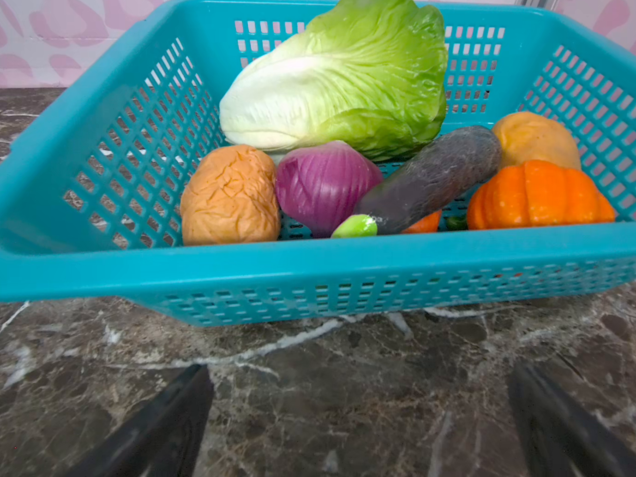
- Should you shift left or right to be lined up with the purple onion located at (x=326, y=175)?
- Left, that's it.
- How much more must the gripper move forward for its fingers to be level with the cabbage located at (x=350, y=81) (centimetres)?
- Still 16.9cm.
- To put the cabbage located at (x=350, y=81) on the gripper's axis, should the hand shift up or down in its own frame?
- It's up.
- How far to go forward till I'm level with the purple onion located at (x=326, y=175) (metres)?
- Close to 0.108m.
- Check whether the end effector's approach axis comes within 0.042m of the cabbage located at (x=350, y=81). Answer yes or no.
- no
